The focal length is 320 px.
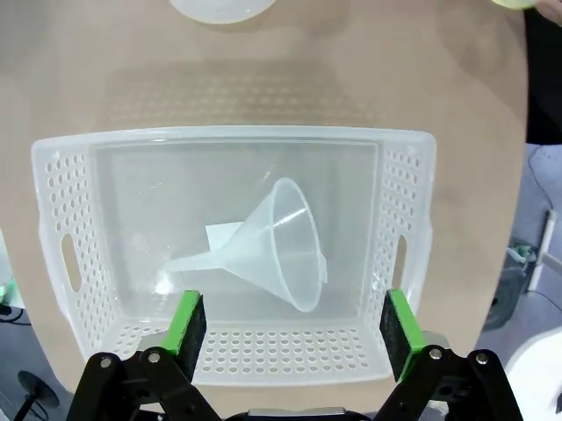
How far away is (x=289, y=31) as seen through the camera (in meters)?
0.23

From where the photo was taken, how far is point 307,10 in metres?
0.23

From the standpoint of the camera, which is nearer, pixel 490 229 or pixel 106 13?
pixel 106 13

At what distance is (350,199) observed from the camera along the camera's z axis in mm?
280

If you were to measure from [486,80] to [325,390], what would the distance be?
0.40m

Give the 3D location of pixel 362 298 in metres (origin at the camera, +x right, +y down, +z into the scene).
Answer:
(0.081, 0.084, 0.313)

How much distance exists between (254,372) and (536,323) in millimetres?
2172

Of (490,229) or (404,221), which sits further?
(490,229)

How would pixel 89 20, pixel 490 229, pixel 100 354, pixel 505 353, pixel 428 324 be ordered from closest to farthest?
pixel 100 354, pixel 89 20, pixel 490 229, pixel 428 324, pixel 505 353

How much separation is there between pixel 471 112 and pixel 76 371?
0.56 metres

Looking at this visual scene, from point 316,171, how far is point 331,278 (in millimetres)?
106

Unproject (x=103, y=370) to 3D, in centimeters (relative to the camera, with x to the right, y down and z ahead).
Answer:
(-5.6, 4.8, 7.9)

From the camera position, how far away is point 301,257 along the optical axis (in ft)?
0.96

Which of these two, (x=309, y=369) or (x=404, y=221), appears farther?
(x=309, y=369)

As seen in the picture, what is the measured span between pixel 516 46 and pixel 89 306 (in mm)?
505

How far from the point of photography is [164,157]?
0.853 ft

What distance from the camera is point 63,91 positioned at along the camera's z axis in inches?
9.17

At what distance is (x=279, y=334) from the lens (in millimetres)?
306

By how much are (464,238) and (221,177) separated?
25.4 centimetres

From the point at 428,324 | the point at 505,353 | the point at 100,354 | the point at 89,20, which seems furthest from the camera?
the point at 505,353

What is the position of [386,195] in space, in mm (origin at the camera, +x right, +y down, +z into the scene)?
(91, -19, 268)

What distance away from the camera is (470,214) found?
0.29 metres

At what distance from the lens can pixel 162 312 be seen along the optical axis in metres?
0.31
